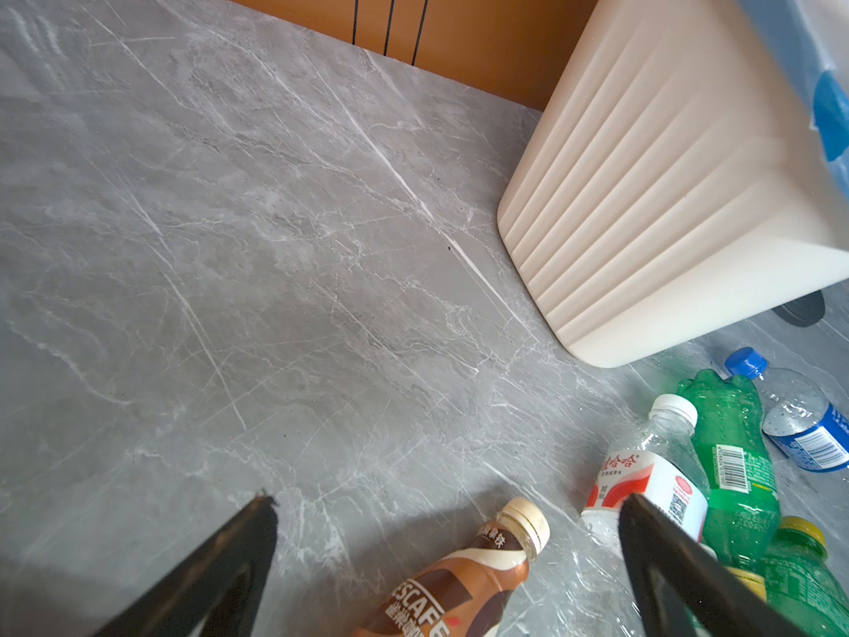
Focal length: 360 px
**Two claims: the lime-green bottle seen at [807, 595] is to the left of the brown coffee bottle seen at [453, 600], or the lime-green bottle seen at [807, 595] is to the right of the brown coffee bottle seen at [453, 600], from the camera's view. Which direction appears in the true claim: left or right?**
Right

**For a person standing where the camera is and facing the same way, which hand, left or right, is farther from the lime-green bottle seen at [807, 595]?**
Left

